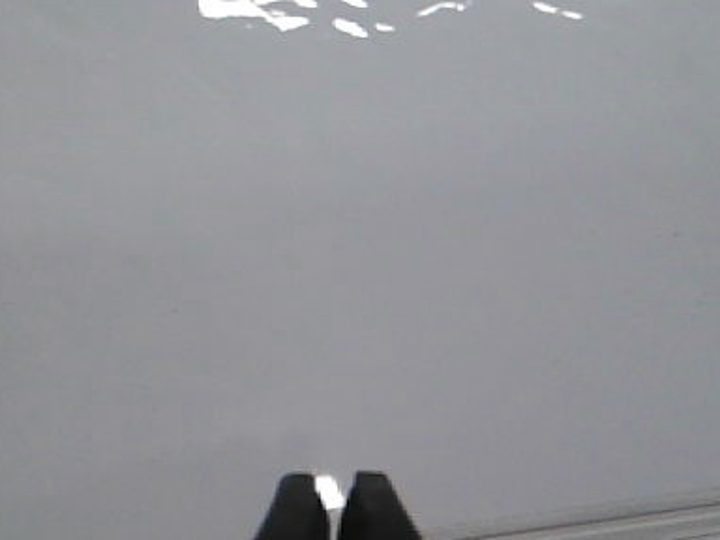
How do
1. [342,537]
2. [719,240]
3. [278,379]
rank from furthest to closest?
1. [719,240]
2. [278,379]
3. [342,537]

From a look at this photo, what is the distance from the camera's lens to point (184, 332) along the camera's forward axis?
164mm

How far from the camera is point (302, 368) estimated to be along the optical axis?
0.165 m

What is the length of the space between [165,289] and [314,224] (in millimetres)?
30

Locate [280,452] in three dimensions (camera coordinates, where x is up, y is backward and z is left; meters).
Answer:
(-0.032, -0.162, 0.014)

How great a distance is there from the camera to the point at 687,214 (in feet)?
0.627

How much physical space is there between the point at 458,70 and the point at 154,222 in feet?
0.226

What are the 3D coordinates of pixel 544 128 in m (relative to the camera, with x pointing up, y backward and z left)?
(0.029, -0.189, -0.037)

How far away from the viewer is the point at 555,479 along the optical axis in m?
0.169

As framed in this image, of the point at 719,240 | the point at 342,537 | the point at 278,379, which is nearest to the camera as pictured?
the point at 342,537

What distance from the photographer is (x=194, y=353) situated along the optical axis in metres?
0.162

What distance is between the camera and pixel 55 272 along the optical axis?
16.0 cm

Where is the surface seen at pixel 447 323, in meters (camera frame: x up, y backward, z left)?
(-0.010, -0.175, -0.016)

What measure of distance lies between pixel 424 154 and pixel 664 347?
0.060m

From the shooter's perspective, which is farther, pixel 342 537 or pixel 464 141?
pixel 464 141

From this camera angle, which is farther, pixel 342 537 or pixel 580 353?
pixel 580 353

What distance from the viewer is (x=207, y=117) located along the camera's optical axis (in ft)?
0.565

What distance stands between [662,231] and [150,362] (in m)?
0.104

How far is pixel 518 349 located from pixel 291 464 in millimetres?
49

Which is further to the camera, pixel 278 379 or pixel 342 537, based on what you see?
pixel 278 379

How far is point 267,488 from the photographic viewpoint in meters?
0.160

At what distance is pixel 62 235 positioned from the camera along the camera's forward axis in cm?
16.1
